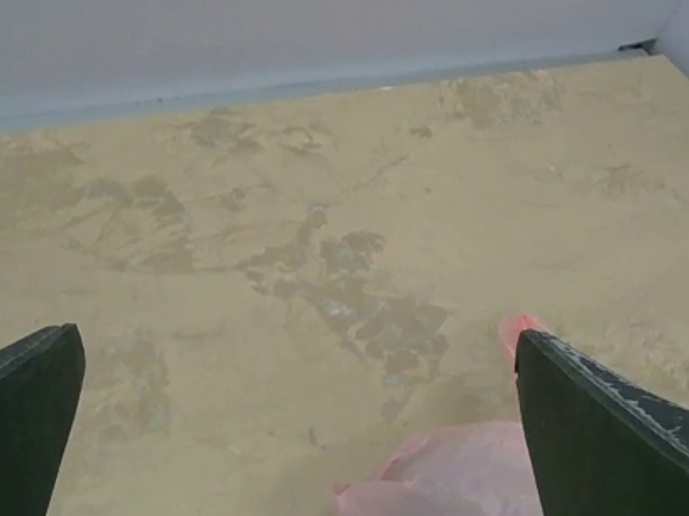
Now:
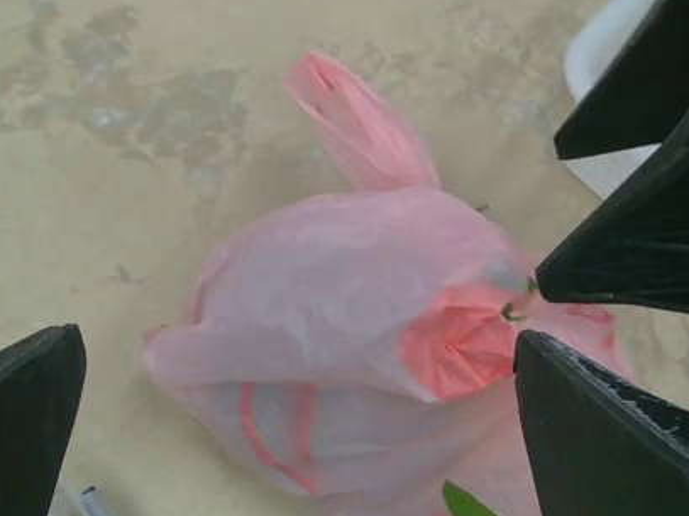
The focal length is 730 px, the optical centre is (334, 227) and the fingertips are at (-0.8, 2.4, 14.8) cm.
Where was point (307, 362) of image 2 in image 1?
out of view
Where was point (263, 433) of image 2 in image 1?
out of view
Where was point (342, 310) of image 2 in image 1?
[532, 509]
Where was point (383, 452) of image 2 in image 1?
out of view
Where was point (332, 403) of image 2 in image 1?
out of view
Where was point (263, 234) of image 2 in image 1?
[464, 434]
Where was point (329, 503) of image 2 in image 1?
out of view
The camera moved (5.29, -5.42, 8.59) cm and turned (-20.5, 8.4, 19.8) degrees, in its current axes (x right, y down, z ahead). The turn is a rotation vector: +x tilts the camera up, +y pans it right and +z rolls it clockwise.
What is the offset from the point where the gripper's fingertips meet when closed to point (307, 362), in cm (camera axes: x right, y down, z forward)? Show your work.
Same point in image 1: out of view, so can't triangulate
Depth by eye ≈ 27.3 cm
Right of the camera = (x - centre x) · depth / focal length = (307 - 334) · 27.3 / 730 = -1.0 cm
Down from the camera = (y - centre y) · depth / focal length = (362 - 227) · 27.3 / 730 = 5.0 cm
From the fingertips = (right, down, depth) - fingertips = (-1.0, 5.0, 27.3) - (-0.8, 2.4, 14.8) = (-0.2, 2.6, 12.5) cm
Between the fingers? no
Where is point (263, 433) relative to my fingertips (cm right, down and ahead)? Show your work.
Same point in image 1: out of view, so can't triangulate
Depth by eye ≈ 31.3 cm
Right of the camera = (x - centre x) · depth / focal length = (263 - 334) · 31.3 / 730 = -3.0 cm
Down from the camera = (y - centre y) · depth / focal length = (433 - 227) · 31.3 / 730 = 8.8 cm
From the fingertips = (right, down, depth) - fingertips = (-3.0, 8.8, 31.3) - (-0.8, 2.4, 14.8) = (-2.2, 6.4, 16.5) cm
Between the fingers? no
